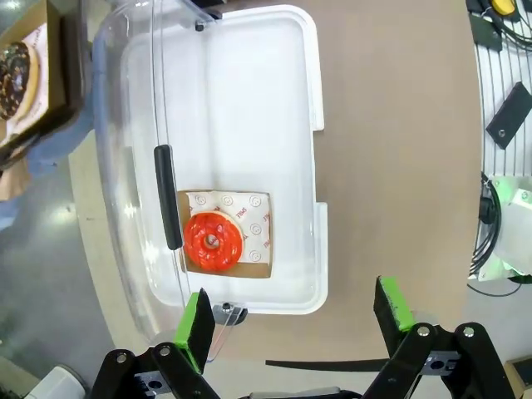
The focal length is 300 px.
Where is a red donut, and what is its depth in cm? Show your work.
Location: (213, 237)
Edge pixels: (213, 211), (213, 271)
Size in pixels = 271 - 211 = 60 px
Real size ≈ 9.2 cm
Distance = focal length * real size / size in pixels = 300 * 9.2 / 60 = 46.0 cm
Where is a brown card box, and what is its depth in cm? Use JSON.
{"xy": [250, 270], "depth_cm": 44.9}
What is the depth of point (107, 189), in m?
0.312
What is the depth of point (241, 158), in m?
0.427
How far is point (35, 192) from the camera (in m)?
1.624
